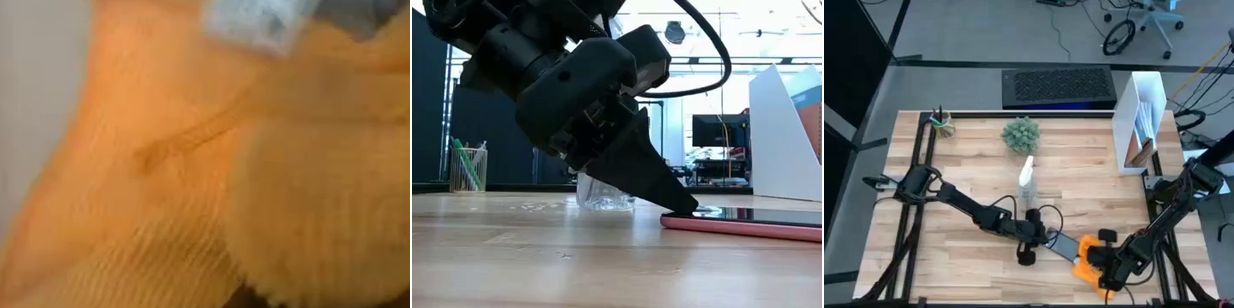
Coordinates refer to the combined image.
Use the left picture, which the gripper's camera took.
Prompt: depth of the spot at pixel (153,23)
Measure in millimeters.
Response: 122 mm.

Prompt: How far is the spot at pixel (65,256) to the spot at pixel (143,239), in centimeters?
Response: 2.3 cm.

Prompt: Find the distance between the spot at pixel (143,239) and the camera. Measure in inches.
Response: 4.7 in.

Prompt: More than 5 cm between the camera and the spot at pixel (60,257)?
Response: Yep.

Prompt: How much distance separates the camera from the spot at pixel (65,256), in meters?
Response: 0.125 m.

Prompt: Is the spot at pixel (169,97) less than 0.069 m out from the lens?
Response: Nope.

